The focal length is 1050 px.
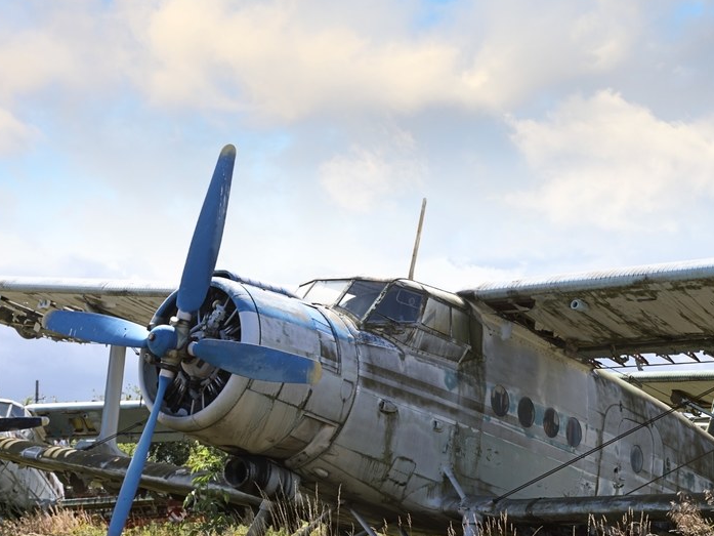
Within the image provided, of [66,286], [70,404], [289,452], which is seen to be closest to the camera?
[289,452]

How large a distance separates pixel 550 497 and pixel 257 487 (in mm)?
3097

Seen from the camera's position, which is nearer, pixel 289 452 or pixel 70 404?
pixel 289 452

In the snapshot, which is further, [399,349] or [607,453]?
[607,453]

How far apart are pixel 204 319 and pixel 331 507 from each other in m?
2.19

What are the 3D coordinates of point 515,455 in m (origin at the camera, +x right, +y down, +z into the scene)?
(1.63, 1.93, 10.70)

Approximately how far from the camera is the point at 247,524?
11467mm

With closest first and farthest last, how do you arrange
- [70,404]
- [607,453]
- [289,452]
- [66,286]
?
[289,452] → [607,453] → [66,286] → [70,404]

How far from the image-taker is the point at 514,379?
35.9ft

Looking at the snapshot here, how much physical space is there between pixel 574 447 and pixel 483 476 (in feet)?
4.94

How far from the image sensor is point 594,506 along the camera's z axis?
9.35 metres

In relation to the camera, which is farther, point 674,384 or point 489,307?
point 674,384

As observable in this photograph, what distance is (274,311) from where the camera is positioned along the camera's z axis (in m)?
8.97

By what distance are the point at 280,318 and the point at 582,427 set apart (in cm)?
430

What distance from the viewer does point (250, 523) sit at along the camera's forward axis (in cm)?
1108

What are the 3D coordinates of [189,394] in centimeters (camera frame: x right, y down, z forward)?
(-142, 107, 911)

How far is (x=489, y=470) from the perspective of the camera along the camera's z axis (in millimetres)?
10441

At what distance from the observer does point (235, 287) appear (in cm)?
908

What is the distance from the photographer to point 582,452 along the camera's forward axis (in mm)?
11462

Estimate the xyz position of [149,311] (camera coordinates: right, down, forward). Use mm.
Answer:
(-2781, 583, 14500)

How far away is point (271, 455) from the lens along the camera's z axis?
9.37 metres

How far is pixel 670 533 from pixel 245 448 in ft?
13.4

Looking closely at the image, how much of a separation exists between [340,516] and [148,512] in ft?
28.5
